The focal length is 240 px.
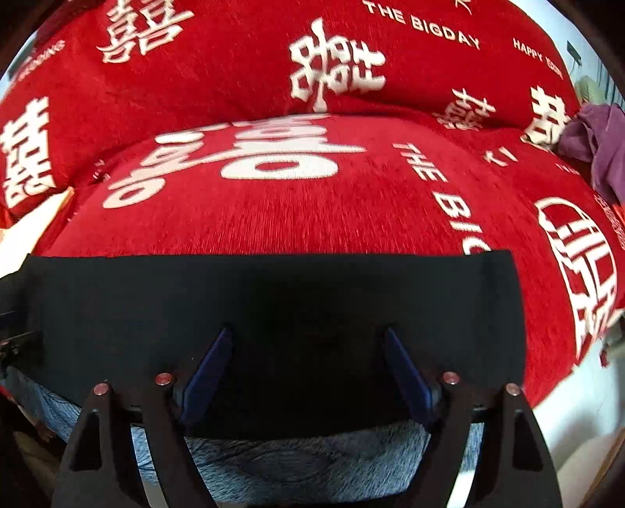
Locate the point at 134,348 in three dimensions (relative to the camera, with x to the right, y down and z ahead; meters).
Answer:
(-0.105, 0.054, 0.105)

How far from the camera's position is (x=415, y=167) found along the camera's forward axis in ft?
0.744

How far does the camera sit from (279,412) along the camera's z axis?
0.096 metres

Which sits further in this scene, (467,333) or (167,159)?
(167,159)

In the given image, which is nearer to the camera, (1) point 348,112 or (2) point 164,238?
(2) point 164,238

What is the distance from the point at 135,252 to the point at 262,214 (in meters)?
0.113

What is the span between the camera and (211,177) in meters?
0.231

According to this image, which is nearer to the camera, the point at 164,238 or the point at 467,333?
the point at 467,333

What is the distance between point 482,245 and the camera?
15.3 cm

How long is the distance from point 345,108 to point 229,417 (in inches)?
18.25

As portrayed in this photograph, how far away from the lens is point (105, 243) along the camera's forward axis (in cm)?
17.5

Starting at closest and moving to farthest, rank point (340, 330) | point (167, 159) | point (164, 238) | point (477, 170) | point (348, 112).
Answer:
point (340, 330), point (164, 238), point (477, 170), point (167, 159), point (348, 112)

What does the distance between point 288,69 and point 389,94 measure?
18.7cm

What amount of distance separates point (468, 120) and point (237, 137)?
0.504m

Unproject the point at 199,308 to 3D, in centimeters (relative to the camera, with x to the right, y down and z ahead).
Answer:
(-6.3, 3.0, 12.3)

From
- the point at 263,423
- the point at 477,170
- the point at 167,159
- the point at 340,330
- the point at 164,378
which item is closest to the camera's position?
the point at 164,378

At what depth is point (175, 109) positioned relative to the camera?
0.336 metres

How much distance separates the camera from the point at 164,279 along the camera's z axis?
13.4cm

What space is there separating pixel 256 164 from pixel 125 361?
217 mm

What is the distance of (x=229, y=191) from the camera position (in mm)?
206

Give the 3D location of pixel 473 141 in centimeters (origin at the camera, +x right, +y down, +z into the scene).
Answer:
(32.7, -23.3, 37.4)

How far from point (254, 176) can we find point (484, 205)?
0.225m

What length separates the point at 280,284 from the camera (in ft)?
0.433
